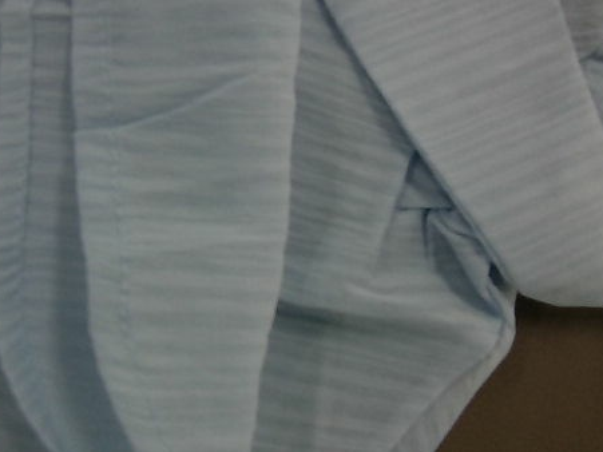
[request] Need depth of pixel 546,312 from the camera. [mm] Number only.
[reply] 170
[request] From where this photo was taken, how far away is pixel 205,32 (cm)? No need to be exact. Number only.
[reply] 15
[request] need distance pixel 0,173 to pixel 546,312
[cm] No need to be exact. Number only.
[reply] 15
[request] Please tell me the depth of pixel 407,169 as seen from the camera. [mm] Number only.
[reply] 163
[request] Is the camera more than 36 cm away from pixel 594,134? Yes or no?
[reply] No.
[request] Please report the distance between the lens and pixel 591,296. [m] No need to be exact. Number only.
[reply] 0.16
